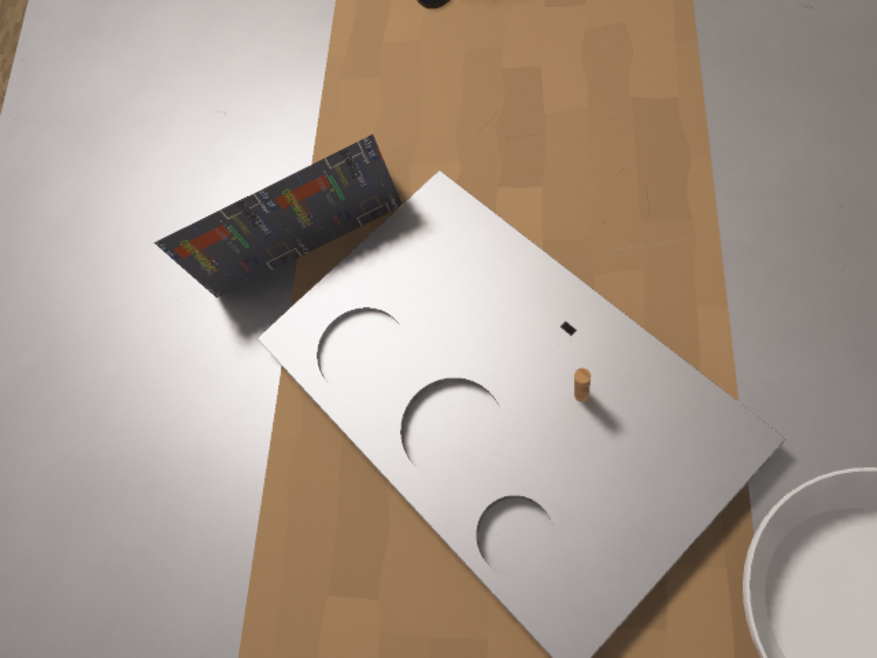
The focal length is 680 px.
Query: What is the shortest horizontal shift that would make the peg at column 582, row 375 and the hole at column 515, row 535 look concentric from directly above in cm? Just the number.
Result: 6.7
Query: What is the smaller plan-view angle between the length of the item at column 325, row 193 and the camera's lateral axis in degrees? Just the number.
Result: 25
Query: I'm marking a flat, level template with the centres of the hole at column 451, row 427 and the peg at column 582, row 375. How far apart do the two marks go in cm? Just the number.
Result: 6.0
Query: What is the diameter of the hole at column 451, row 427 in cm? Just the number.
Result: 4.7
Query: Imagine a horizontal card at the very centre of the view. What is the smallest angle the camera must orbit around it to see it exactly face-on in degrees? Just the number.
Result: 25
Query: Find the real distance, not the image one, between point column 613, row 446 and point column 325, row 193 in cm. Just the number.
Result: 18.0
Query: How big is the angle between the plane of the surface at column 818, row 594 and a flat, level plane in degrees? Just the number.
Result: 0
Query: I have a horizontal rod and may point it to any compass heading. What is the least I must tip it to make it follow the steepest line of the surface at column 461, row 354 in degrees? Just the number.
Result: 0
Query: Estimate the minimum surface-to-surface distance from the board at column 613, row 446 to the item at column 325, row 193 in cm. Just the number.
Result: 0.6
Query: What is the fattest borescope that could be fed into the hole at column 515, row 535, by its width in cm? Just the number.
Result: 3.3
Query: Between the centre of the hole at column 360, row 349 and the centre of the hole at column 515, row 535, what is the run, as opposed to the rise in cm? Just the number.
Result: 11.2
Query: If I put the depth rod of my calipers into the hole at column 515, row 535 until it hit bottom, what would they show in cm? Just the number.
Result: 0.7
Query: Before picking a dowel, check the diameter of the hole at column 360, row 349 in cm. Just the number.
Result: 4.5
